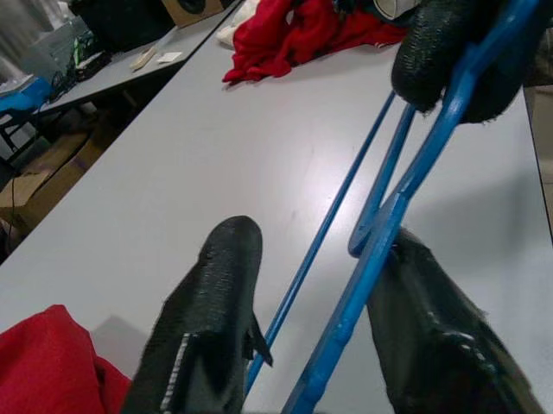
I'm trying to figure out if pixel (62, 313) or pixel (265, 74) is closer to the camera. Which? -> pixel (62, 313)
which is deeper pixel (12, 341) or pixel (434, 55) -> pixel (12, 341)
Calculate the distance from pixel (12, 341) to pixel (369, 267). -> 11.9 inches
Along the viewing direction, how far away is pixel (369, 267)? -> 2.8 inches
